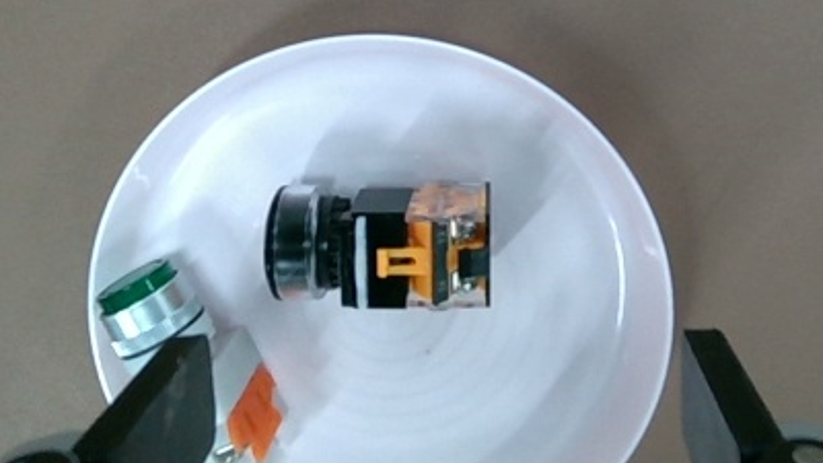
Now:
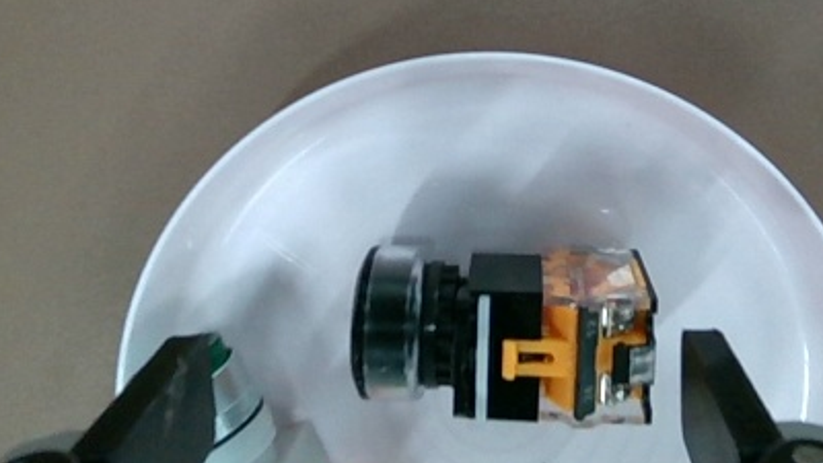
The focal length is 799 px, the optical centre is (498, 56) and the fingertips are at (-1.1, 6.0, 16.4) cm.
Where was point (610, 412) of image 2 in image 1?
[461, 299]
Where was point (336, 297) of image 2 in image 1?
[258, 225]
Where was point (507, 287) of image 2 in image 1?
[379, 210]
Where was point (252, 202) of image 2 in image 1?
[189, 155]
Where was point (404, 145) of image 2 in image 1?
[308, 106]
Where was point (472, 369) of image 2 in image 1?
[352, 270]
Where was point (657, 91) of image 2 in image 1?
[498, 64]
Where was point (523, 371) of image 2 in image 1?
[393, 271]
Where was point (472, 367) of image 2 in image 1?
[352, 269]
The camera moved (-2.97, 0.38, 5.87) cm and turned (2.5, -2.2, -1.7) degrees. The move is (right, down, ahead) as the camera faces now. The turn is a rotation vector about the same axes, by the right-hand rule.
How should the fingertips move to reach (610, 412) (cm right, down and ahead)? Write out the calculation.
Same point in image 1: (461, 299)
Lens distortion: small
Without the rotation = (461, 299) rotated by (-2.5, 2.2, 1.7) degrees = (484, 337)
Parallax in x = 484 - 610 = -126 px
Pixels from centre = 484 - 498 = -14 px
Depth = (focal length × move right - pixels from centre × move ahead) / parallax = (799 × (-2.97) - (-14) × 5.87) / (-126) = (-2373.03 - (-82.18)) / (-126) = -2290.85 / (-126) = 18.2 cm
Right of the camera = (x - centre x) × depth / focal length = (610 - 498) × 18.2 / 799 = 2.6 cm
Down from the camera = (y - centre y) × depth / focal length = (412 - 56) × 18.2 / 799 = 8.1 cm
Offset = (right, down, depth) - fingertips = (2.6, 8.1, 18.2) - (-1.1, 6.0, 16.4) = (3.7, 2.1, 1.8) cm
Would the fingertips close on that exact spot? no
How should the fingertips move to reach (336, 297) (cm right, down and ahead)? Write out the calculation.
Same point in image 1: (258, 225)
Lens distortion: small
Without the rotation = (258, 225) rotated by (-2.5, 2.2, 1.7) degrees = (283, 253)
Parallax in x = 283 - 336 = -53 px
Pixels from centre = 283 - 498 = -215 px
Depth = (focal length × move right - pixels from centre × move ahead) / parallax = (799 × (-2.97) - (-215) × 5.87) / (-53) = (-2373.03 - (-1262.05)) / (-53) = -1110.98 / (-53) = 21.0 cm
Right of the camera = (x - centre x) × depth / focal length = (336 - 498) × 21.0 / 799 = -4.3 cm
Down from the camera = (y - centre y) × depth / focal length = (297 - 56) × 21.0 / 799 = 6.3 cm
Offset = (right, down, depth) - fingertips = (-4.3, 6.3, 21.0) - (-1.1, 6.0, 16.4) = (-3.2, 0.3, 4.6) cm
Would the fingertips close on that exact spot? no
